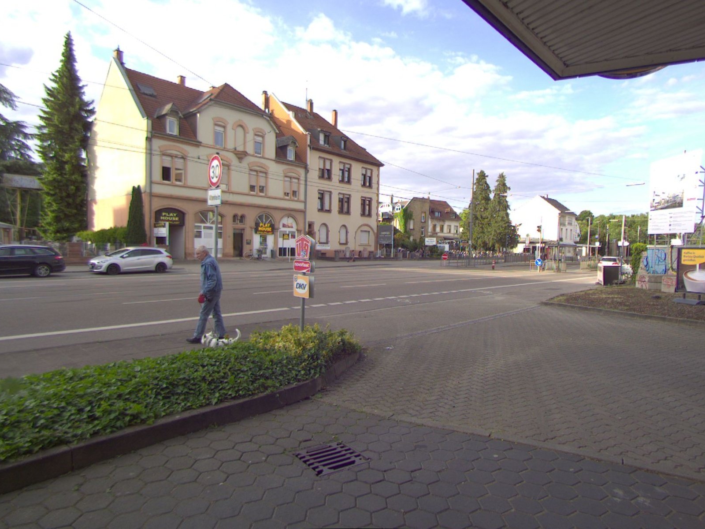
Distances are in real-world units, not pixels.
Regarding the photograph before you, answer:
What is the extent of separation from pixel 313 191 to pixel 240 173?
29.8ft

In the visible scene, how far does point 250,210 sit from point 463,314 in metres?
31.7

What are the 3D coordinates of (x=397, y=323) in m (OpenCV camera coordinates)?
(1.04, 1.32, 9.99)

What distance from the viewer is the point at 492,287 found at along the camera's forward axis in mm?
19656

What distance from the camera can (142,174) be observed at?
32694mm

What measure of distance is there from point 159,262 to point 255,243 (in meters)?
14.7

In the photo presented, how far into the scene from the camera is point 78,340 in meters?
7.33

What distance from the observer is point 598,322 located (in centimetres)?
971

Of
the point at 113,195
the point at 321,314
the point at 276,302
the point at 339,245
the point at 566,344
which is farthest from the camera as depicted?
the point at 339,245

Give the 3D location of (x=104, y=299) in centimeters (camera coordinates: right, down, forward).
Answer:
(-695, 95, 1228)

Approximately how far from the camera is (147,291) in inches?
570

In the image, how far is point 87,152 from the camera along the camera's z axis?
40082 millimetres

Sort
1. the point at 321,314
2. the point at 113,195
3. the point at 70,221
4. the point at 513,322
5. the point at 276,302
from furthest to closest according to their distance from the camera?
the point at 70,221 → the point at 113,195 → the point at 276,302 → the point at 321,314 → the point at 513,322

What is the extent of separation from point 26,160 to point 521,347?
253ft

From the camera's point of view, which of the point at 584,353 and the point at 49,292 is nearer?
the point at 584,353

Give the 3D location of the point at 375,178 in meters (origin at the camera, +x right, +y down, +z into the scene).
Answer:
(2.84, -10.17, 53.43)

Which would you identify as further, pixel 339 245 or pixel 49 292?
pixel 339 245

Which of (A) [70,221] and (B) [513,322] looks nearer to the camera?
(B) [513,322]

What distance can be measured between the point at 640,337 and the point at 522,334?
206cm

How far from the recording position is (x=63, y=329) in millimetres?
8658

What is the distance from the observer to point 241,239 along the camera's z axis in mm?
39587

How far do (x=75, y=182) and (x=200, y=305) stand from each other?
41335 mm

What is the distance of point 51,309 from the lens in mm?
10661
